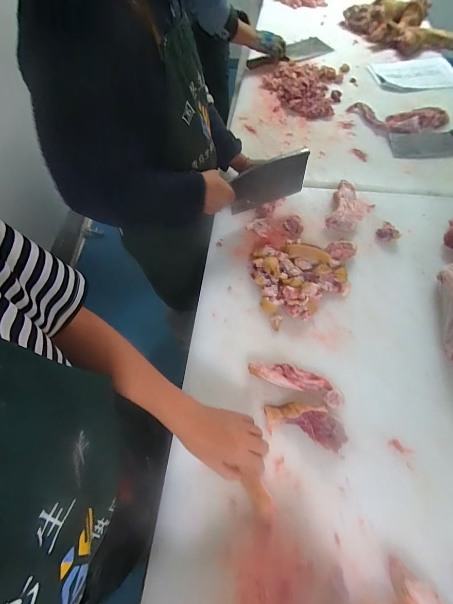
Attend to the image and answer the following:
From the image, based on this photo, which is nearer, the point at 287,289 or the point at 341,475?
the point at 341,475

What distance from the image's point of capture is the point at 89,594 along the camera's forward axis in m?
0.368

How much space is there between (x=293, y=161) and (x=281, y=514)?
0.686 m

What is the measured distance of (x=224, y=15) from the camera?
2.450 ft

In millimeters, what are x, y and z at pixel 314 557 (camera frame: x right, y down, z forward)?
(134, 388, 451)

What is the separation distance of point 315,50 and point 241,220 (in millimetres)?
583

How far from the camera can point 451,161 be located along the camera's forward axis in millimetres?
821

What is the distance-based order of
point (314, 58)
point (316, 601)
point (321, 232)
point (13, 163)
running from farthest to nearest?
point (314, 58) → point (321, 232) → point (13, 163) → point (316, 601)

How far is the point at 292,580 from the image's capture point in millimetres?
440

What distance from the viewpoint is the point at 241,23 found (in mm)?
770

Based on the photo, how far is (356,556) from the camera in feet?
1.452

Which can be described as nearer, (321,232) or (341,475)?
(341,475)

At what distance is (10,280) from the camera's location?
10.60 inches

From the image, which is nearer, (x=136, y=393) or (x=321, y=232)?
(x=136, y=393)

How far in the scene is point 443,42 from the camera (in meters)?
1.069

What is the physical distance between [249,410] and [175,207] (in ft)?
1.448

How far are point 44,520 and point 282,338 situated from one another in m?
0.481

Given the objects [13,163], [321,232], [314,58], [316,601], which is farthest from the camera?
[314,58]

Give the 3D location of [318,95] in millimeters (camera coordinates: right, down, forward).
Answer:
(286, -643, 927)

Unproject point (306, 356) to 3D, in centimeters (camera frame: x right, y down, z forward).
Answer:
(16.3, 11.2, 61.2)

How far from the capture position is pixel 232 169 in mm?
777

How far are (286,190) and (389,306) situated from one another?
35.6cm

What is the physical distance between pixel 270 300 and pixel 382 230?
1.080 feet
